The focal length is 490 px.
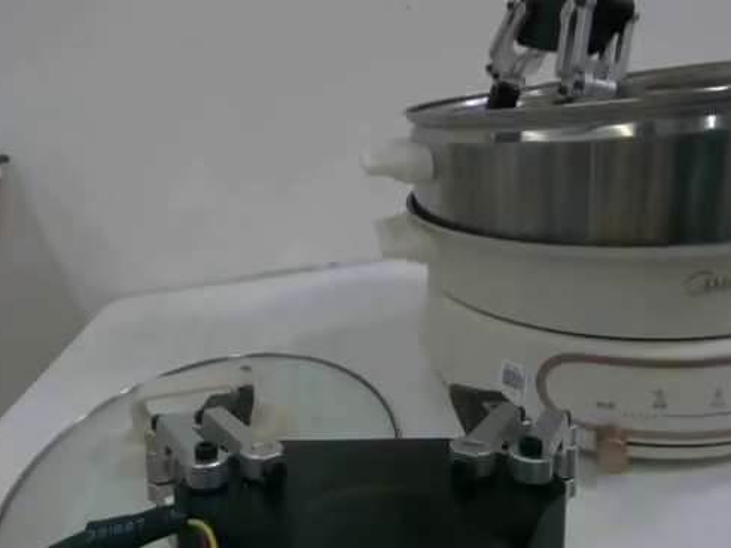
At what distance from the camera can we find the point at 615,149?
24.4cm

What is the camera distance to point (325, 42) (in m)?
0.61

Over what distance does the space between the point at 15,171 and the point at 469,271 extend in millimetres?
620

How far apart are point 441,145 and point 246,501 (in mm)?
246

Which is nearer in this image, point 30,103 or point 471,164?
point 471,164

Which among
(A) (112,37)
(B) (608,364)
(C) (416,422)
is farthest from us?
(A) (112,37)

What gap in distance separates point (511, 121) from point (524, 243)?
67 mm

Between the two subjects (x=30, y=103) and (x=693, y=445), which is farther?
(x=30, y=103)

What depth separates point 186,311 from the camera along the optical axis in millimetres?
611

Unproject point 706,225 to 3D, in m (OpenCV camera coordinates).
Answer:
(0.163, -0.023, 0.247)

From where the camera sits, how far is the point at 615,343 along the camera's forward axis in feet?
0.94

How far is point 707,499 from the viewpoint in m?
0.29

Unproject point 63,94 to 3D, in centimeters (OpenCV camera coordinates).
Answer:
(-38.3, -22.7, 58.9)

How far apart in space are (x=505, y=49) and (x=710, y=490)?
0.31m

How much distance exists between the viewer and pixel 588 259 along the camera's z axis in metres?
0.27

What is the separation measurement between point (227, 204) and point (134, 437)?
38.5cm

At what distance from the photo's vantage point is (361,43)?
611 millimetres

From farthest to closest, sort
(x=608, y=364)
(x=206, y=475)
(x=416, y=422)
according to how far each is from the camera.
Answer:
(x=416, y=422)
(x=608, y=364)
(x=206, y=475)

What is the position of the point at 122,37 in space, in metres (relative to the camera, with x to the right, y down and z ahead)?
(-0.298, -0.289, 0.576)

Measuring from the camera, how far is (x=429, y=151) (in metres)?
0.33

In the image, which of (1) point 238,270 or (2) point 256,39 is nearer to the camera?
(2) point 256,39

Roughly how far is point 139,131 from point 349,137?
0.27 meters

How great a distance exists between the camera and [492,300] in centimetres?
32.4
